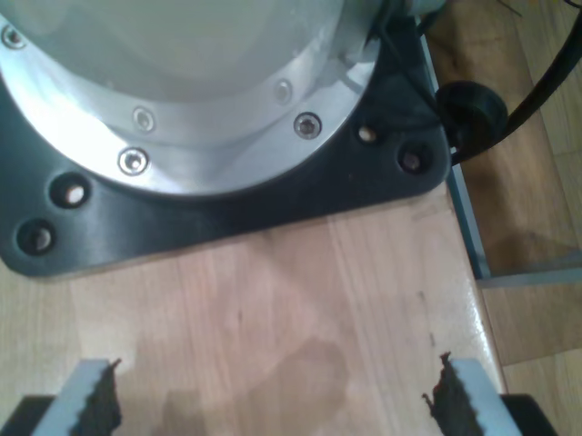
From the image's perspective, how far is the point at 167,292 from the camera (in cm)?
17.9

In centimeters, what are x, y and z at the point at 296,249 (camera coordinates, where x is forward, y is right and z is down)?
(18.4, 0.2, 0.9)

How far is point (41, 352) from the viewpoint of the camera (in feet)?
0.571

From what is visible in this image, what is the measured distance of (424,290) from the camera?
0.605 feet

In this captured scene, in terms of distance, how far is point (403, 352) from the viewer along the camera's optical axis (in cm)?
18.1

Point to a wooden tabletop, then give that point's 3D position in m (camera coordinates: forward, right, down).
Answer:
(300,301), at (0.181, 0.003, 0.026)

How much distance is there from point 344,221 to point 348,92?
0.141 feet

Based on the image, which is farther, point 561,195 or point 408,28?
point 561,195

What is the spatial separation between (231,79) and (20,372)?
0.412ft

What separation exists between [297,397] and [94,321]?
2.71 inches

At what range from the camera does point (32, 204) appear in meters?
0.174

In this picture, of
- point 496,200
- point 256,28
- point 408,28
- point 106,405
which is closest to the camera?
point 256,28

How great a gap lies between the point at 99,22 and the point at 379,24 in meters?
0.079

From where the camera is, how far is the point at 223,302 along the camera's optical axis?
18.0 centimetres

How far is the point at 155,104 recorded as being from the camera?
105mm

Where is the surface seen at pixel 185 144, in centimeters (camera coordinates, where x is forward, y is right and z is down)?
(13.0, -2.5, -1.8)

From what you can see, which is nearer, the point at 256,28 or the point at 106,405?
the point at 256,28

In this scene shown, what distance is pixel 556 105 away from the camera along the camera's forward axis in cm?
95.5
